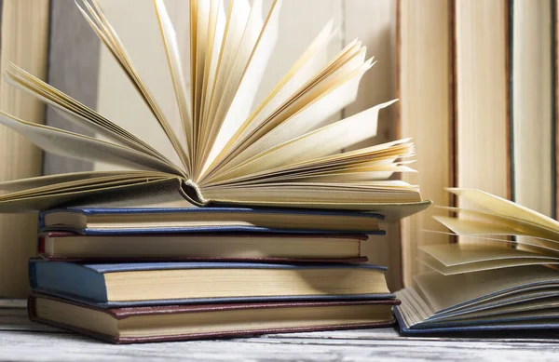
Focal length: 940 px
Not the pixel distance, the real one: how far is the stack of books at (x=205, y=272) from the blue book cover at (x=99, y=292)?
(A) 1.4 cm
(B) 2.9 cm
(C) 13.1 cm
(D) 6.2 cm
(D)

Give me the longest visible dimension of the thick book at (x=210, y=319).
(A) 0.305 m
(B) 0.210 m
(B)

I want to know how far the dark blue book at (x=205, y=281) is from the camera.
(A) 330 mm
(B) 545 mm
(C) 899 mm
(B)

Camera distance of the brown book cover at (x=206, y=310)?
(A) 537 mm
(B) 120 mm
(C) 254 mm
(A)

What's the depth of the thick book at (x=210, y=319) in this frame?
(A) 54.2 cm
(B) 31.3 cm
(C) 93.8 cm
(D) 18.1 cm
(A)

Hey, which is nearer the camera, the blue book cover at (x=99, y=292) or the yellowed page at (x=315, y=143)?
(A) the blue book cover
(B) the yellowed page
(A)

